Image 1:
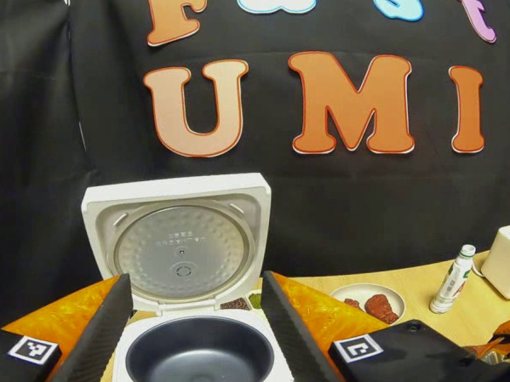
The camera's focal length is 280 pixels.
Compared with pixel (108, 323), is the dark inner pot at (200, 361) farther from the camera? Yep.
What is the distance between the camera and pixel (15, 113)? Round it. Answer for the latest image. Around 0.51 m.
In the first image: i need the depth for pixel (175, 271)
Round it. Around 0.37 m.
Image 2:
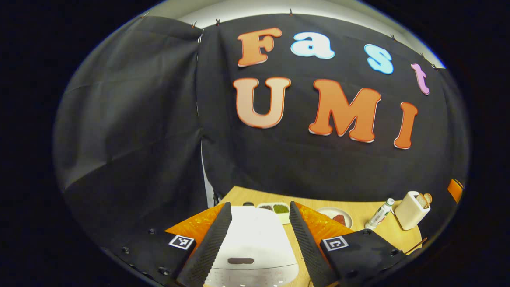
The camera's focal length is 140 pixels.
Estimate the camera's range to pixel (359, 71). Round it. Around 0.46 m.
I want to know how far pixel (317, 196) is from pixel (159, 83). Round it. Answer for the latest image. Around 1.17 m.
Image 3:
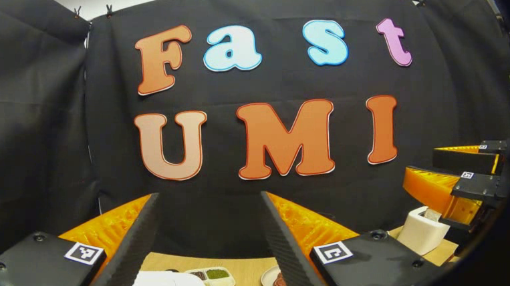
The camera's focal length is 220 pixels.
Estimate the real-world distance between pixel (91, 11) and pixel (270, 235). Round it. Around 1.59 m.
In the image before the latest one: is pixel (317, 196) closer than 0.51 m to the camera Nope.
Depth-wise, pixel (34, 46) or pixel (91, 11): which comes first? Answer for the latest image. Pixel (34, 46).
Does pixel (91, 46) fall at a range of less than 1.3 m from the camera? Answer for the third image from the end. Yep.
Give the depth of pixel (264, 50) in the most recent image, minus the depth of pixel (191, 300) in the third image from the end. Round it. 0.36 m.
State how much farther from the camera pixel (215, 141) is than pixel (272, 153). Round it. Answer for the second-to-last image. Around 0.20 m.
